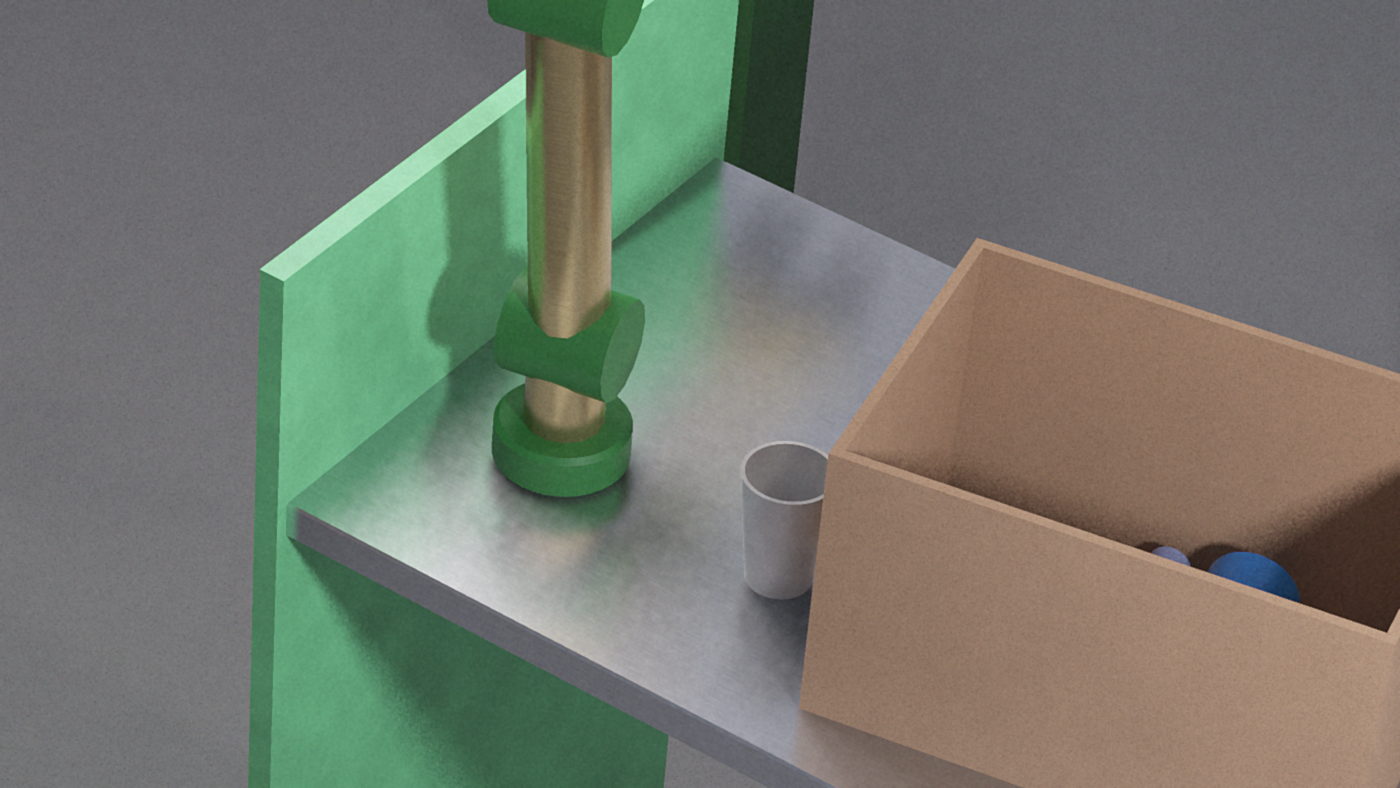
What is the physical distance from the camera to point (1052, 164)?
5.404m

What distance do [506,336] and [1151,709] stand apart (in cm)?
53.3

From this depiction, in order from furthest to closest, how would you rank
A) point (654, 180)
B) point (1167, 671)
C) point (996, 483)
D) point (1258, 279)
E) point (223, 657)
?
point (1258, 279)
point (223, 657)
point (654, 180)
point (996, 483)
point (1167, 671)

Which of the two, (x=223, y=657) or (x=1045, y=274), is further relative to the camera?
(x=223, y=657)

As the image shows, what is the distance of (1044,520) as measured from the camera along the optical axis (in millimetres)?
3143

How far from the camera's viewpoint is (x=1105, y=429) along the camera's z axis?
11.173 ft

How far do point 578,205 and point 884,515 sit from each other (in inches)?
12.09

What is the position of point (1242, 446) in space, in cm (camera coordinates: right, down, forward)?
(36.6, 3.5, 336.5)

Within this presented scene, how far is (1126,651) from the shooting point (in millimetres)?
3169

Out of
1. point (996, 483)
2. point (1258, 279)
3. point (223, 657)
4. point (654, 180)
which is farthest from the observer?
point (1258, 279)

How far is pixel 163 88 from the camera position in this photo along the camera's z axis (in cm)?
539.2

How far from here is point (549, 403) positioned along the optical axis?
3438 millimetres

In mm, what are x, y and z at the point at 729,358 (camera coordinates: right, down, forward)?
(21, -26, 3602)

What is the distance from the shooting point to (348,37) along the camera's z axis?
549.1 cm

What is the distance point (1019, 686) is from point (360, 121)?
227.4cm

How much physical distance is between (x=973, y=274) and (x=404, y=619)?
564mm

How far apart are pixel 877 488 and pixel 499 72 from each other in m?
2.343

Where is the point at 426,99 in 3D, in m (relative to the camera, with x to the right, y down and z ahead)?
(-0.296, -0.319, 5.412)

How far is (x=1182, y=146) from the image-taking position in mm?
5448

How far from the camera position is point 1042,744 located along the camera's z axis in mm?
3244

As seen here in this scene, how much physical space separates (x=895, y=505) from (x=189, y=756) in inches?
60.86

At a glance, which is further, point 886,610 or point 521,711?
point 521,711

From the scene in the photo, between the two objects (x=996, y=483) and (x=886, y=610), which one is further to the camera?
(x=996, y=483)
